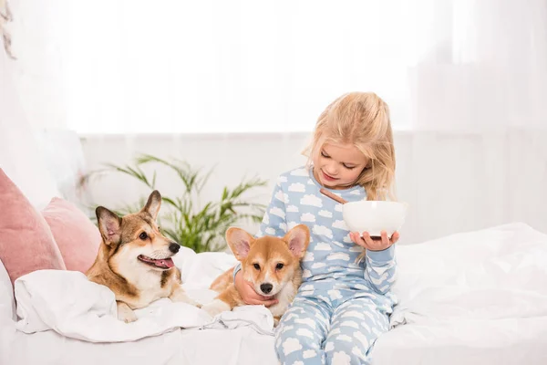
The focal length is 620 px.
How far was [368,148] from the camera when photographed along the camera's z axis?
1723mm

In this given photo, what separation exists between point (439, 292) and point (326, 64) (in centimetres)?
204

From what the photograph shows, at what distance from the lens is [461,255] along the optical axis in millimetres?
2301

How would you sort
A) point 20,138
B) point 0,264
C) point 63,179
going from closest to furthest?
point 0,264, point 20,138, point 63,179

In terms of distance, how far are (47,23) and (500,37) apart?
2.58 m

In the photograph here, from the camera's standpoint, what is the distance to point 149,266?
166 centimetres

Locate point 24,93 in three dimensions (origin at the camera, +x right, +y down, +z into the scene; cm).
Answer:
(-131, -47, 325)

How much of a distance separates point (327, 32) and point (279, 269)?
7.39 ft

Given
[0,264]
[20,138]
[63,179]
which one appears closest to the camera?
[0,264]

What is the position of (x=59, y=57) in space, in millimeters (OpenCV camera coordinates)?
(-1226, -719, 3543)

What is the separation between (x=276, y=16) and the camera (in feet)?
11.8

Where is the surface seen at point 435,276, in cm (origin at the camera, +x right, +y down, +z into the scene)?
(54, 31, 206)

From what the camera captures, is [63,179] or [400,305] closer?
[400,305]

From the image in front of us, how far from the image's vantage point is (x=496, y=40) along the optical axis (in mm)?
3562

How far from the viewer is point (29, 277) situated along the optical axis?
1.59 m

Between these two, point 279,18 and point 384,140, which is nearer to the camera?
point 384,140

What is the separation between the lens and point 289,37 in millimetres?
3605

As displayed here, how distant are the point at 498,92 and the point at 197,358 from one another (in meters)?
2.69

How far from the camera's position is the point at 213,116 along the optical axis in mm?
3670

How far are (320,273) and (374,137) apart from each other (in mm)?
416

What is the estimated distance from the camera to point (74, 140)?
354cm

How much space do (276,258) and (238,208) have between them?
2071mm

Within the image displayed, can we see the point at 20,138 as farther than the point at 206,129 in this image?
No
